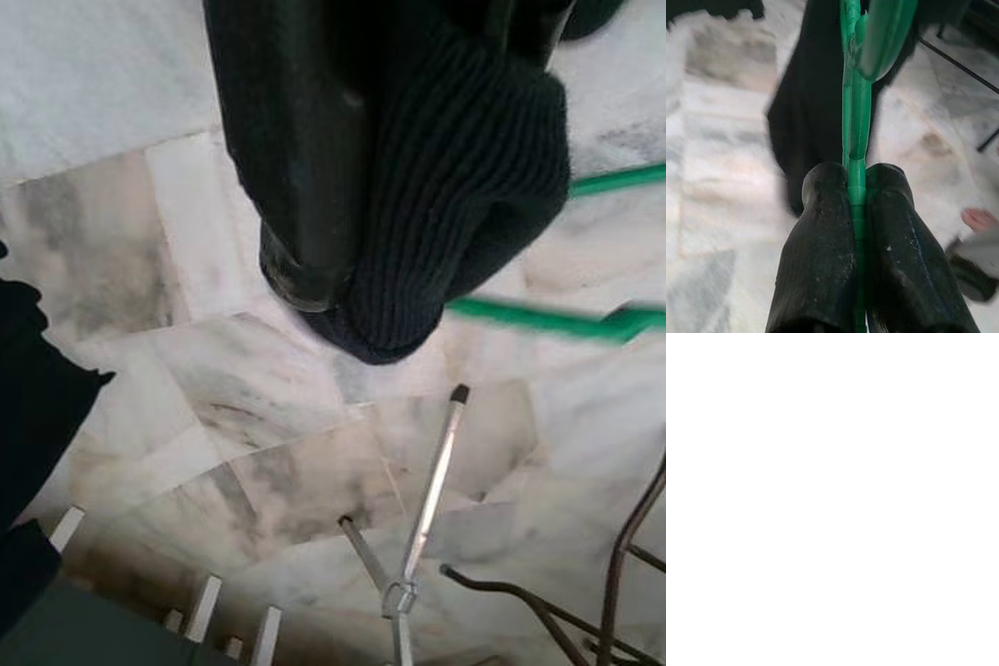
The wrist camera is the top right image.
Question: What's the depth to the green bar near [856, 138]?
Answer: 8cm

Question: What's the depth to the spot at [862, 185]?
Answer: 8cm

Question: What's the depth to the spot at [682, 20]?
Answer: 98cm

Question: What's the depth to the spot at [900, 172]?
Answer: 9cm

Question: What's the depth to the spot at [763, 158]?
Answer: 83cm

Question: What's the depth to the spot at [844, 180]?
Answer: 8cm

